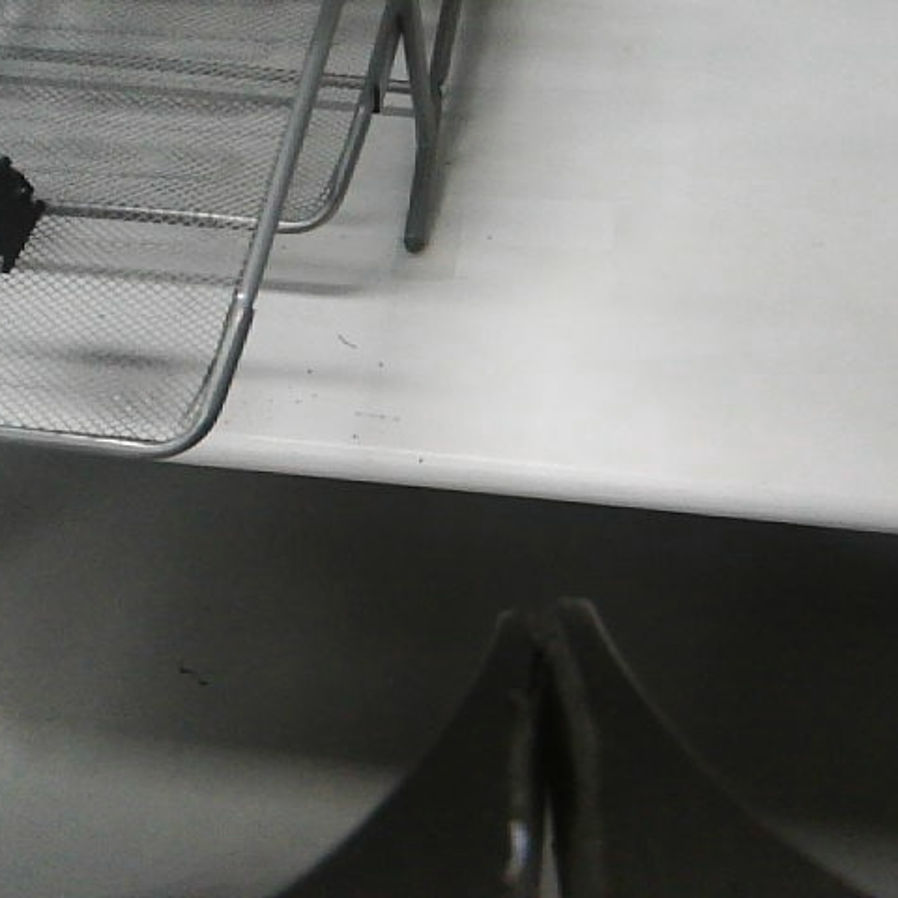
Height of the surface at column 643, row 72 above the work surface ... 0.0cm
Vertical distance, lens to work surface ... 36.7cm
